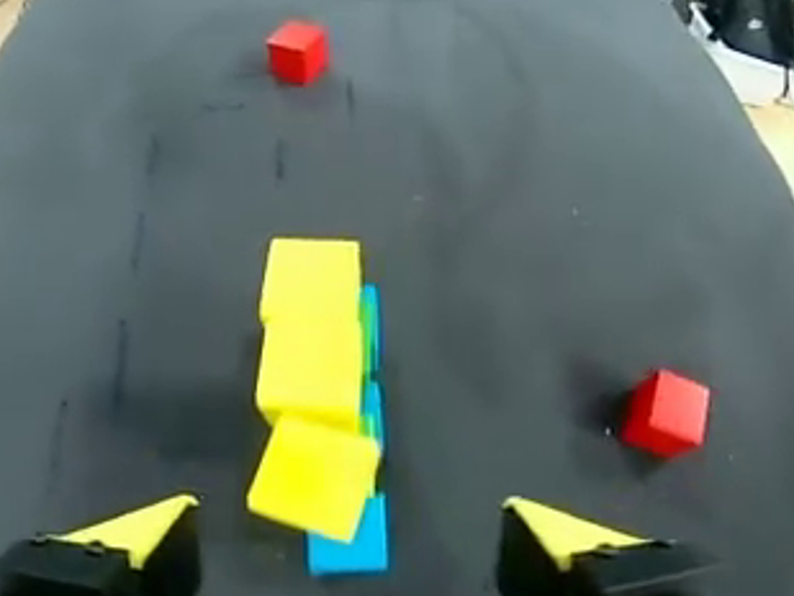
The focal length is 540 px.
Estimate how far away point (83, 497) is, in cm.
23.0
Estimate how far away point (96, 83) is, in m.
0.374
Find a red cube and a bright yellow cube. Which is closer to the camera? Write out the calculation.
Red cube: at (669, 407), depth ≈ 21.4 cm
Bright yellow cube: at (309, 376), depth ≈ 16.4 cm
Compare the depths: 16.4 < 21.4
Closer to the camera: bright yellow cube
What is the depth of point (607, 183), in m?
0.312
